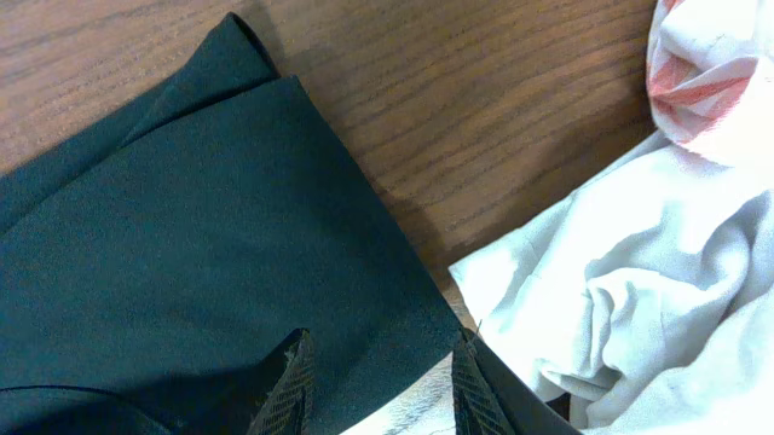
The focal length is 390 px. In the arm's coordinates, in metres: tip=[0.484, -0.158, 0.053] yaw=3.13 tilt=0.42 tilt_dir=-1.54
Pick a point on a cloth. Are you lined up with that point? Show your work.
Cloth: pixel (202, 237)
Where the gripper would land: (386, 301)
Error right in the picture ≈ -0.073 m
Error up in the picture ≈ 0.025 m
Picture right, in the arm's axes = (cos(yaw), sin(yaw)) = (cos(3.13), sin(3.13)) = (-1.000, 0.012)
Picture up, in the arm's axes = (-sin(yaw), cos(yaw)) = (-0.012, -1.000)
Move = error right × picture right + error up × picture up = -0.073 × (-1.000, 0.012) + 0.025 × (-0.012, -1.000) = (0.073, -0.026) m
New position = tip + move = (0.484, -0.158) + (0.073, -0.026) = (0.557, -0.184) m
Distance to move = √(0.073² + (-0.026)²) = 0.077 m
Lined up (within 0.02 m)? 0.077 ≥ 0.02, so no
